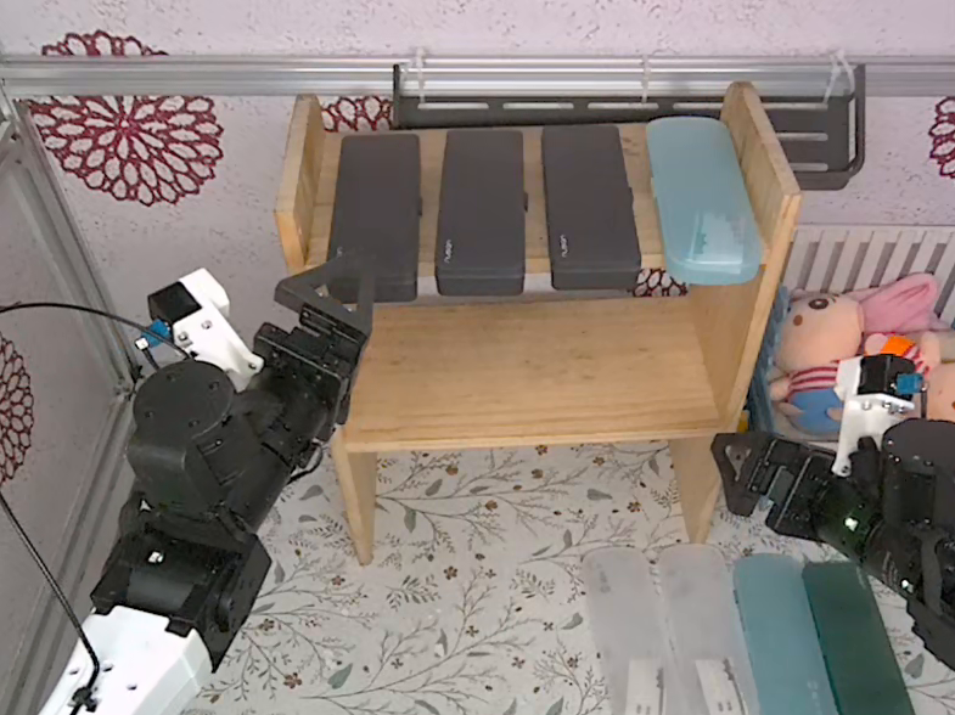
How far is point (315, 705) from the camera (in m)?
0.933
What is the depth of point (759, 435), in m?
0.665
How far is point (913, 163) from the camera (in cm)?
106.6
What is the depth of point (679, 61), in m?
0.949
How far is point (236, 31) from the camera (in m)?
0.932
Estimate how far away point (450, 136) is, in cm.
79.0
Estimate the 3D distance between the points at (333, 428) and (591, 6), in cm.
55.0
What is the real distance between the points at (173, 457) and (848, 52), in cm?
80.7
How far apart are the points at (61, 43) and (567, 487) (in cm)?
73.1
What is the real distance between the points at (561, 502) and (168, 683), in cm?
66.0
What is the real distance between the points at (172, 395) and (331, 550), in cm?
56.6
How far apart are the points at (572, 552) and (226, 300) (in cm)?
54.4
